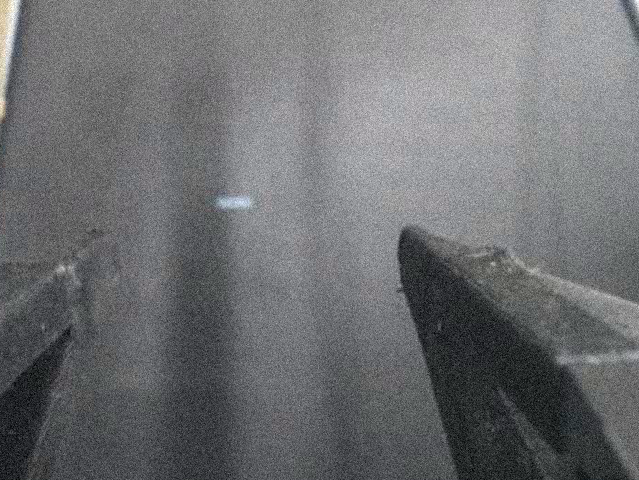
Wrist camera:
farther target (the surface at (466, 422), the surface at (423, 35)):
The surface at (423, 35)
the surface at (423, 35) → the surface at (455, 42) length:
23 mm
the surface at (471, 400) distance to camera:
136 mm
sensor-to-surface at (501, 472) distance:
128 mm
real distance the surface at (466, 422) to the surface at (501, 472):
12 mm
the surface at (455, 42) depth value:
613 mm
